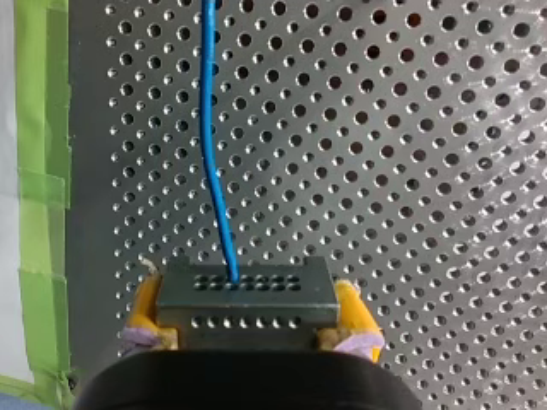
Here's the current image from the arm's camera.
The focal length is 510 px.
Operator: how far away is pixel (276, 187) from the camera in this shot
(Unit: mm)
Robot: 361
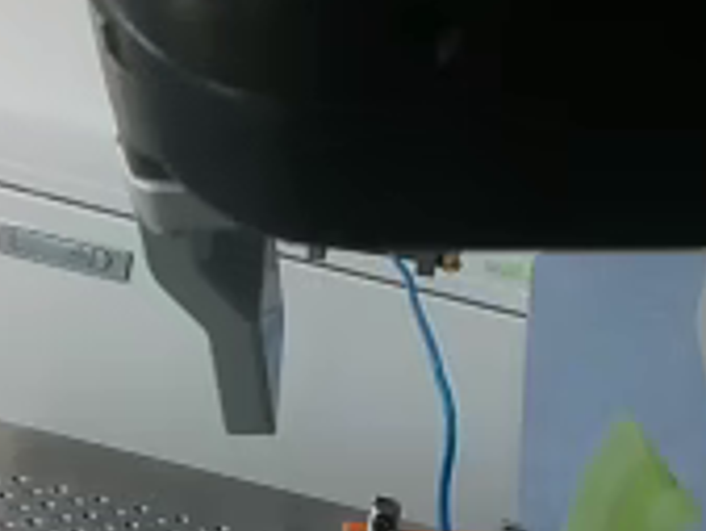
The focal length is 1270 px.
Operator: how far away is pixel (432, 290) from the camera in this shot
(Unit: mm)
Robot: 1095
